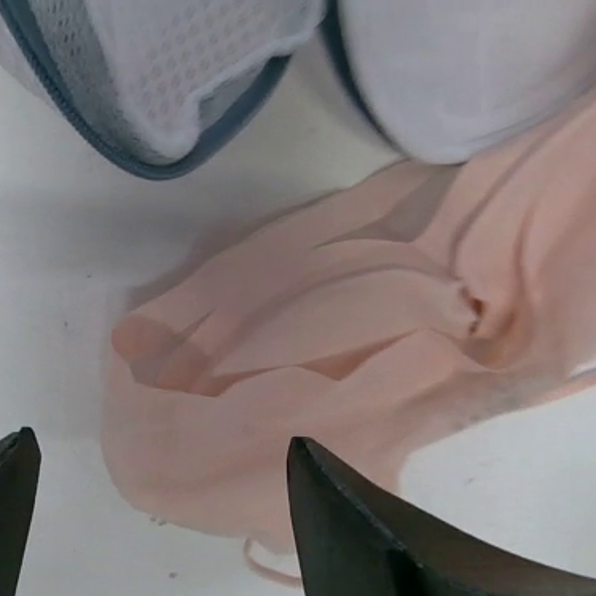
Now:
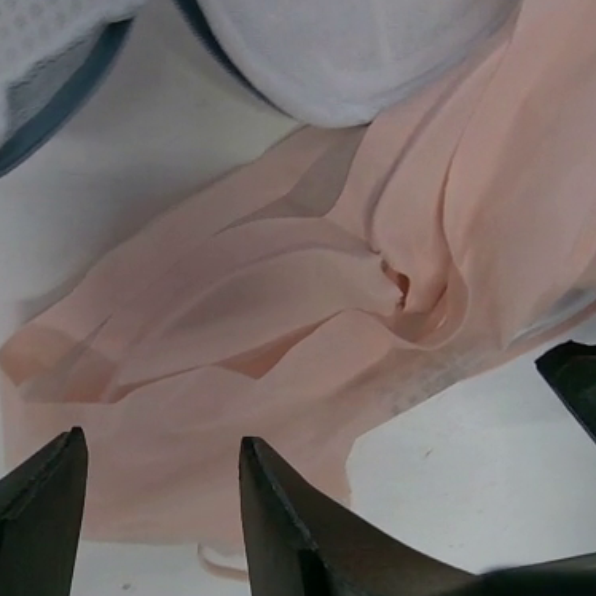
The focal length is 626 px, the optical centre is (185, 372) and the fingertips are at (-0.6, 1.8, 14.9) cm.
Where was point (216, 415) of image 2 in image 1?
[293, 413]
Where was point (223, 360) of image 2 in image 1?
[307, 363]
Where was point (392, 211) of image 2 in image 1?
[477, 243]
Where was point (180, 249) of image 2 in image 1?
[279, 258]
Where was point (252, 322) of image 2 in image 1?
[336, 330]
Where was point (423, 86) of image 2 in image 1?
[516, 135]
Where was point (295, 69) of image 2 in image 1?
[411, 108]
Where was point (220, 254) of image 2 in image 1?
[317, 266]
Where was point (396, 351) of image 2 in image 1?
[460, 373]
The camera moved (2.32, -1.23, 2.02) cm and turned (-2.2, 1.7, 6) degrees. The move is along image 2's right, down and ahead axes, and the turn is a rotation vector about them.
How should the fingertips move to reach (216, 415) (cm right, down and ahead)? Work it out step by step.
In image 1: (293, 413)
Lens distortion: small
Corrected for the turn = (293, 413) rotated by (2.2, -1.7, -6) degrees = (276, 378)
Parallax in x = 276 - 216 = 60 px
Pixels from centre = 276 - 185 = 91 px
Depth = (focal length * move right - pixels from centre * move ahead) / parallax = (626 * 2.32 - 91 * 2.02) / 60 = (1452.32 - 183.82) / 60 = 1268.5 / 60 = 21.1 cm
Right of the camera = (x - centre x) * depth / focal length = (216 - 185) * 21.1 / 626 = 1.0 cm
Down from the camera = (y - centre y) * depth / focal length = (415 - 372) * 21.1 / 626 = 1.4 cm
From the fingertips = (right, down, depth) - fingertips = (1.0, 1.4, 21.1) - (-0.6, 1.8, 14.9) = (1.6, -0.4, 6.2) cm
Between the fingers? no
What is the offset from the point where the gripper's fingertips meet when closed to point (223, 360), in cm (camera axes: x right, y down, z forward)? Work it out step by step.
In image 1: (307, 363)
Lens distortion: small
Corrected for the turn = (307, 363) rotated by (2.2, -1.7, -6) degrees = (285, 327)
Parallax in x = 285 - 223 = 62 px
Pixels from centre = 285 - 185 = 100 px
Depth = (focal length * move right - pixels from centre * move ahead) / parallax = (626 * 2.32 - 100 * 2.02) / 62 = (1452.32 - 202) / 62 = 1250.32 / 62 = 20.2 cm
Right of the camera = (x - centre x) * depth / focal length = (223 - 185) * 20.2 / 626 = 1.2 cm
Down from the camera = (y - centre y) * depth / focal length = (360 - 372) * 20.2 / 626 = -0.4 cm
From the fingertips = (right, down, depth) - fingertips = (1.2, -0.4, 20.2) - (-0.6, 1.8, 14.9) = (1.8, -2.2, 5.3) cm
Between the fingers? no
